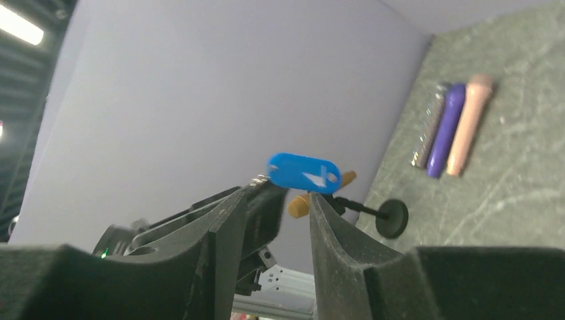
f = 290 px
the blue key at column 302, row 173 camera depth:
6.8 in
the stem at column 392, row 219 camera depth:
30.2 in
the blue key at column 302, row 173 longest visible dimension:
1.8 in
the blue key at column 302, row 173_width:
0.8 in
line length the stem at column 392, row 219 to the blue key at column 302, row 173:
26.4 in
